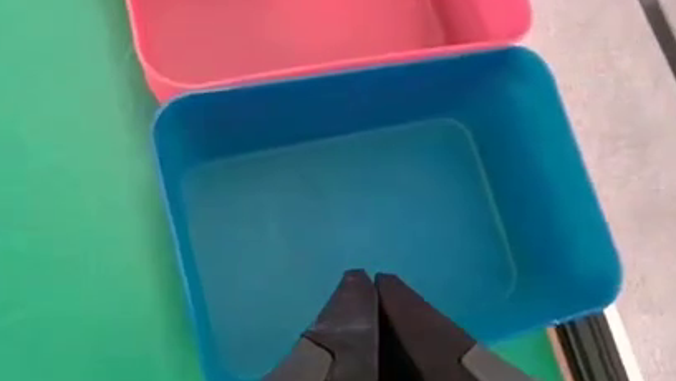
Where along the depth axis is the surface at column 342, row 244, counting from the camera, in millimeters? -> Approx. 278 millimeters.
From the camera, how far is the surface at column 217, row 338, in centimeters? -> Approx. 24.8 centimeters.
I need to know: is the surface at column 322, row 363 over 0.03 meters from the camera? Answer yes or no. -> Yes.
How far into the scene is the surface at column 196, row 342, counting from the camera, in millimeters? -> Approx. 224 millimeters.
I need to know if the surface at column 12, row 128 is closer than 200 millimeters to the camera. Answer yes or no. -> No.
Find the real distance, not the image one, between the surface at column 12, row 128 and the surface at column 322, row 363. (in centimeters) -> Approx. 24.0 centimeters.
